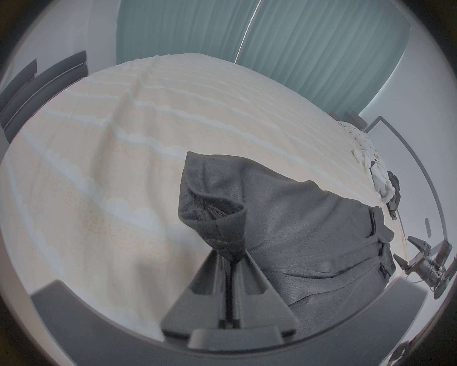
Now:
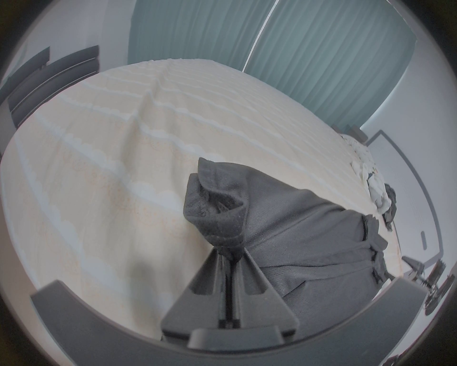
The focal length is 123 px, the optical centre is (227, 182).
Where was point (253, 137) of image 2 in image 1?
[246, 130]
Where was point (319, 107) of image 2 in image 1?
[316, 94]
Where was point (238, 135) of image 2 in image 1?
[228, 130]
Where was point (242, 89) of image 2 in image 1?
[234, 80]
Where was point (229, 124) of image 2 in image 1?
[217, 118]
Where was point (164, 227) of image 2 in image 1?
[141, 251]
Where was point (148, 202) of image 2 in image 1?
[123, 222]
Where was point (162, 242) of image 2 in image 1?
[141, 268]
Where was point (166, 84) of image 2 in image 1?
[148, 81]
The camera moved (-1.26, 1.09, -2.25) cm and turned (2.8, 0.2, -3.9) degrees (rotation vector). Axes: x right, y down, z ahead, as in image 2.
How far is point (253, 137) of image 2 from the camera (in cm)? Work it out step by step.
Same point in image 1: (246, 130)
Lens distortion: small
Without the rotation = (246, 130) rotated by (-2.8, -0.2, 3.9) degrees = (248, 138)
Disparity in x = 248 - 253 = -5 px, too small to triangulate
Depth by eye ≈ 21.2 cm
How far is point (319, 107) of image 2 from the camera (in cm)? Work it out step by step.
Same point in image 1: (316, 94)
Lens distortion: too large to triangulate
Depth by eye ≈ 112.2 cm
